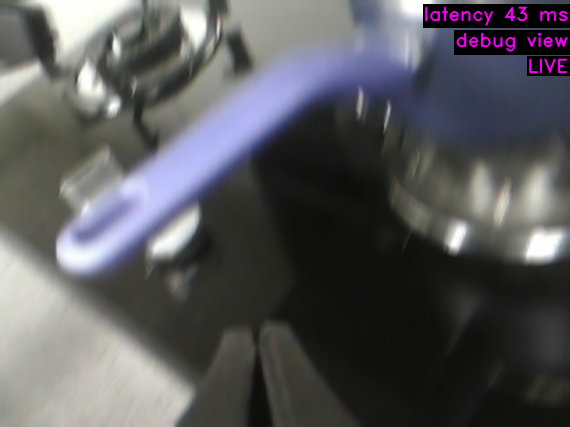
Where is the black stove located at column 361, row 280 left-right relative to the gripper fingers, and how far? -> right by 0.06 m
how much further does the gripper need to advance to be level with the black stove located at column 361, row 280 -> roughly 0.23 m
